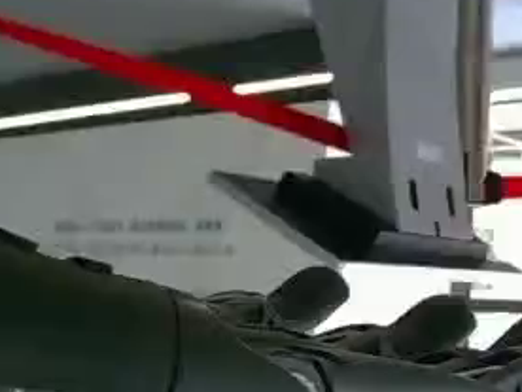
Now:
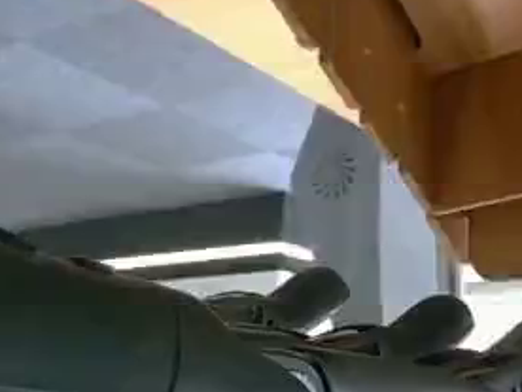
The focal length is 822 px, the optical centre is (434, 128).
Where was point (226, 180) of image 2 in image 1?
[277, 8]
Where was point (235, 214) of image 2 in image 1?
[284, 47]
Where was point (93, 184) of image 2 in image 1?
[143, 13]
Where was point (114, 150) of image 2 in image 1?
out of view
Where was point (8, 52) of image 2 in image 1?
out of view
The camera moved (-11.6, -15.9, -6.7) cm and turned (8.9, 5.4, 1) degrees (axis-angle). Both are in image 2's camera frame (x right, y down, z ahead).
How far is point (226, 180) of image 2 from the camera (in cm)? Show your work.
Same point in image 1: (277, 8)
Lens distortion: small
With the camera's turn undone = (277, 8) rotated by (-8.9, -5.4, -1) degrees = (196, 139)
Shift in y = 139 - 180 = -41 px
Pixels from centre = 139 - 128 = 11 px
Depth = (focal length * move down - pixels from centre * move ahead) / shift = (822 * (-15.9) - 11 * (-6.7)) / (-41) = (-13069.8 - (-73.7)) / (-41) = -12996.1 / (-41) = 317.0 cm
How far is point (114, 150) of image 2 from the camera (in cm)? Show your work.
Same point in image 1: out of view, so can't triangulate
Depth ≈ 283.2 cm
